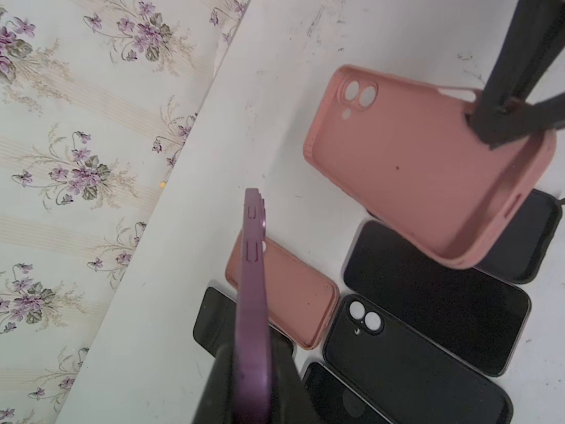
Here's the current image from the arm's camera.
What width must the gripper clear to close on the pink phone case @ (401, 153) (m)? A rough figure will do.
0.07
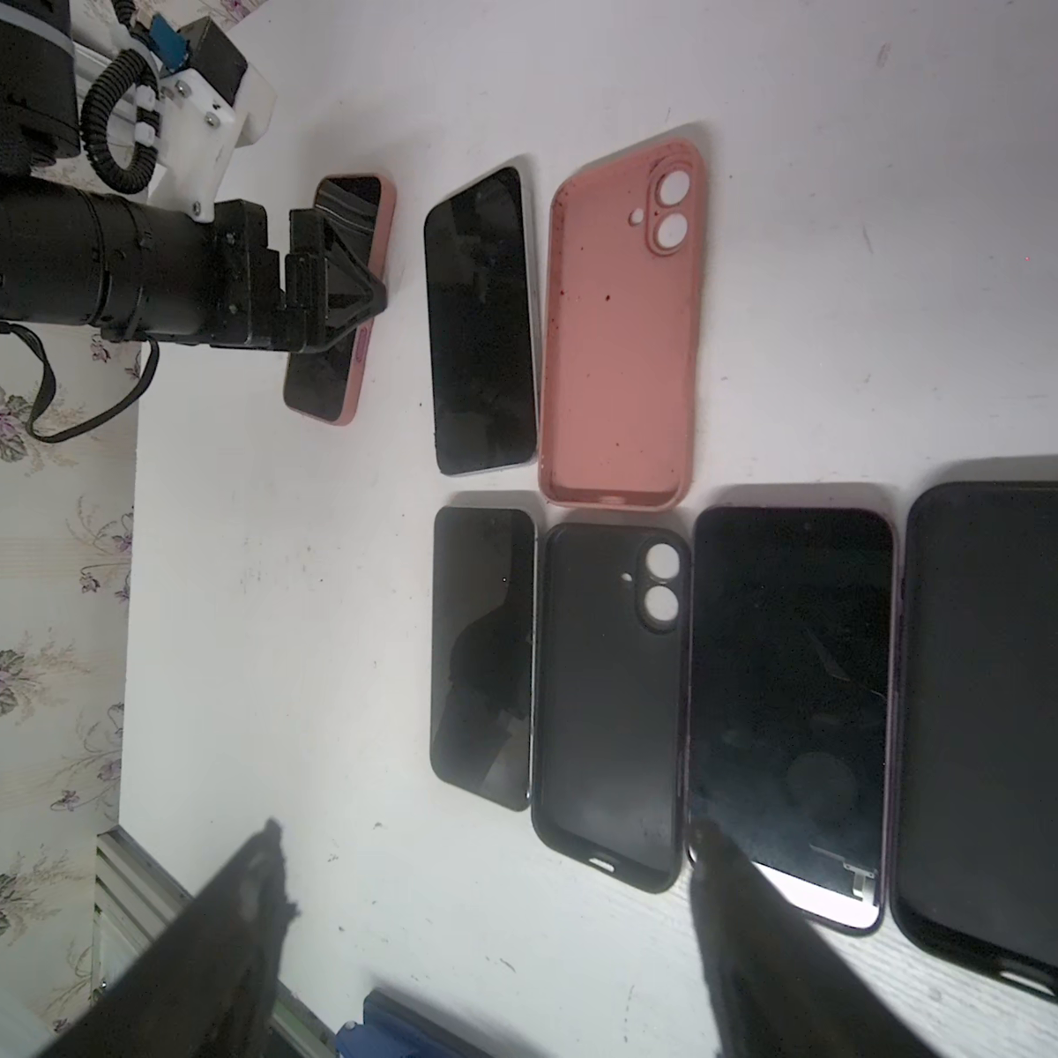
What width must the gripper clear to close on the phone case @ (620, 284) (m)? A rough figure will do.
0.08
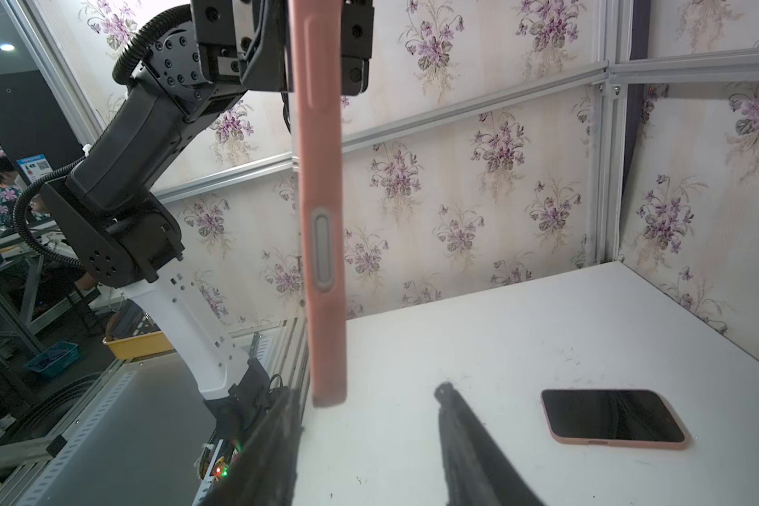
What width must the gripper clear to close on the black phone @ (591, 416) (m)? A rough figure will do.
0.07
